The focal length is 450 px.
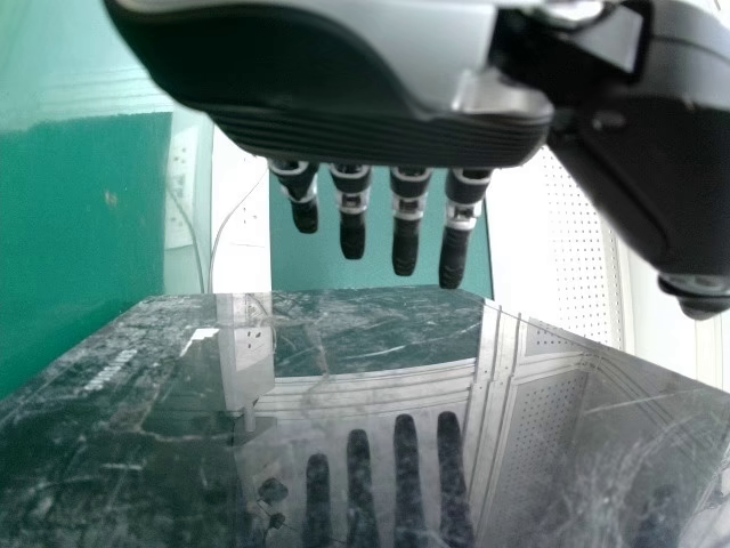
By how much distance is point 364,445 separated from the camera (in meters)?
0.118

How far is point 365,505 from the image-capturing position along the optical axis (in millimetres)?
92

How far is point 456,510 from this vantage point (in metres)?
0.088

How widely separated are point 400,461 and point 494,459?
0.025 m

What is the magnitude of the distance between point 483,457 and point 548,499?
2.4 centimetres

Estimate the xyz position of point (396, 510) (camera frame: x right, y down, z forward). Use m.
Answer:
(0.005, 0.055, 0.089)

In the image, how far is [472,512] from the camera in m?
0.087

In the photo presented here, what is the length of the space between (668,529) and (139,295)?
1.252 feet

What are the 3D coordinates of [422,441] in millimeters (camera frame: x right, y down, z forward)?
(14, 51, 120)

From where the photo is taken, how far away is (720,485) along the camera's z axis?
0.080m

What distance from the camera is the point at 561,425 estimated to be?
0.123m

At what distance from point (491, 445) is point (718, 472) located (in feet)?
0.210

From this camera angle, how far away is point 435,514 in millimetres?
87

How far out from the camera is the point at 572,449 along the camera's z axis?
4.30 inches

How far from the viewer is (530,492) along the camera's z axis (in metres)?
0.092

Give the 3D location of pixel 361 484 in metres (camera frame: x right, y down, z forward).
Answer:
(-0.003, 0.054, 0.100)
